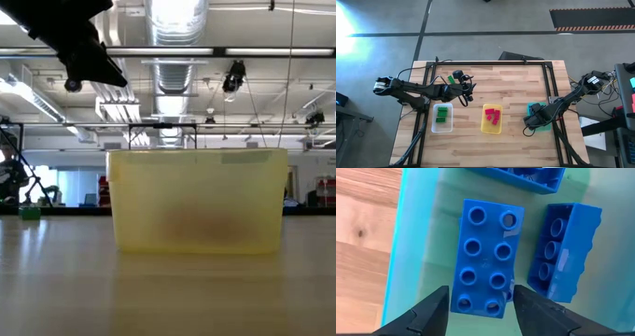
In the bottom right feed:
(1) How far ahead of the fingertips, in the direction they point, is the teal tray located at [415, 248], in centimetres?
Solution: 3.6 cm.
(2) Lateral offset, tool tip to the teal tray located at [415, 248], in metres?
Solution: About 0.049 m left.
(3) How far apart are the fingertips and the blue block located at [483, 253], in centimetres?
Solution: Approximately 2.7 cm.
